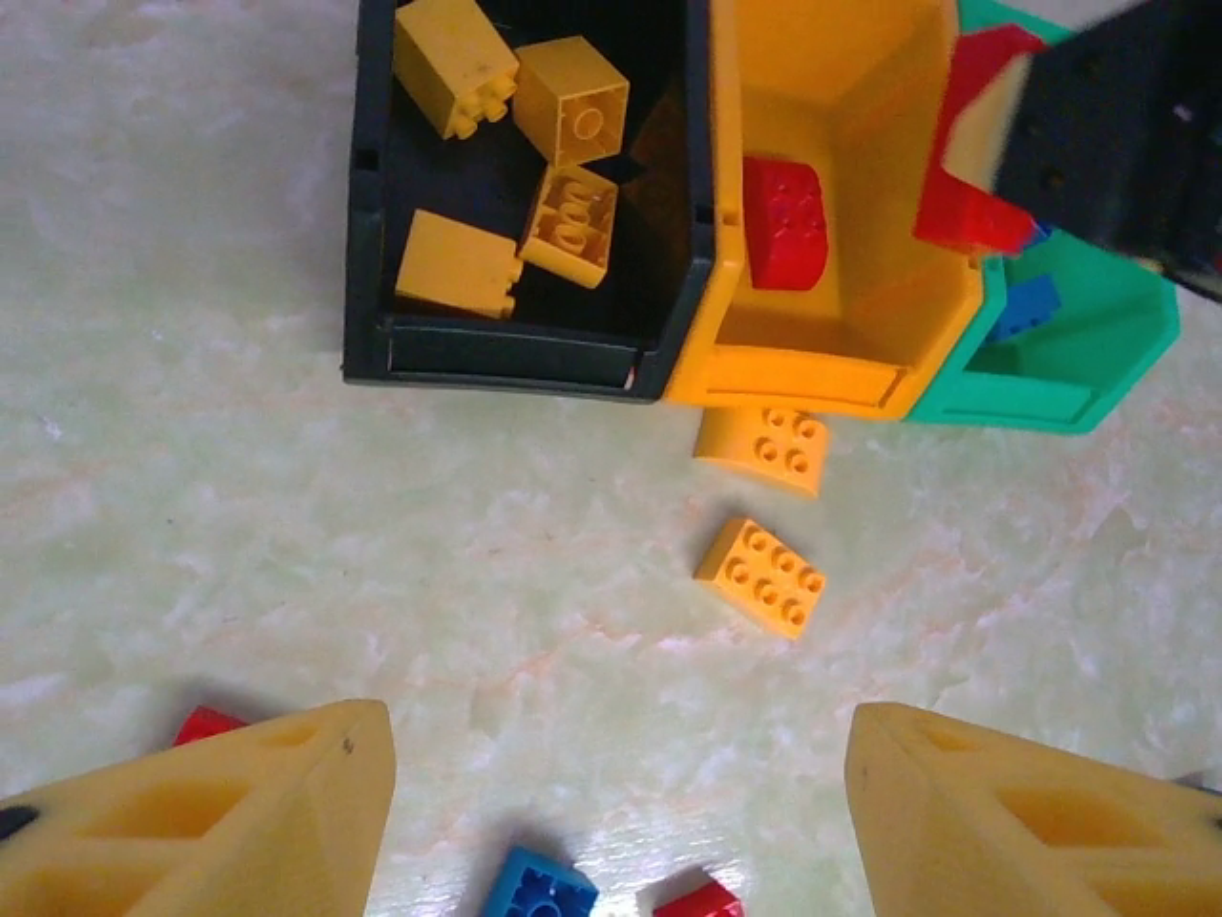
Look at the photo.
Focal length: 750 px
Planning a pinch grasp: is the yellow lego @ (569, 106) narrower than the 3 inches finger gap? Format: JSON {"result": true}
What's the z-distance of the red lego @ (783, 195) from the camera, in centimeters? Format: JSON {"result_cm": 34.1}
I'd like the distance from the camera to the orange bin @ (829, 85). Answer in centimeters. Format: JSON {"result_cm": 36.6}
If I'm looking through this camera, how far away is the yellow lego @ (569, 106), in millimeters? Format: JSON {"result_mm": 291}
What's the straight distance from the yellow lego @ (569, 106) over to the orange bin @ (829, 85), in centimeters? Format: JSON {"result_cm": 15.2}
